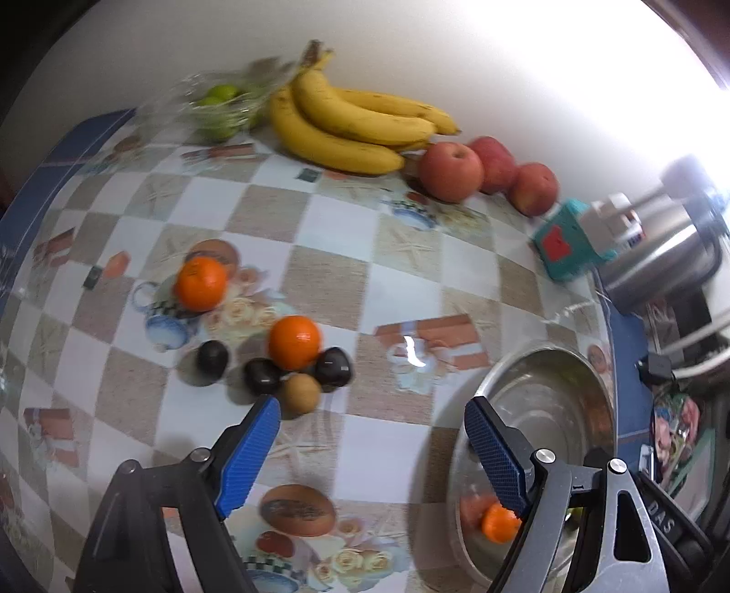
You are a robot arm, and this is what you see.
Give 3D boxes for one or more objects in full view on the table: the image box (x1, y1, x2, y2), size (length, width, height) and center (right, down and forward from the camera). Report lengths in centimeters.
black round fruit: [196, 340, 229, 381], [2.3, 2.0, 2.3], [-10.0, 4.1, 16.4] cm

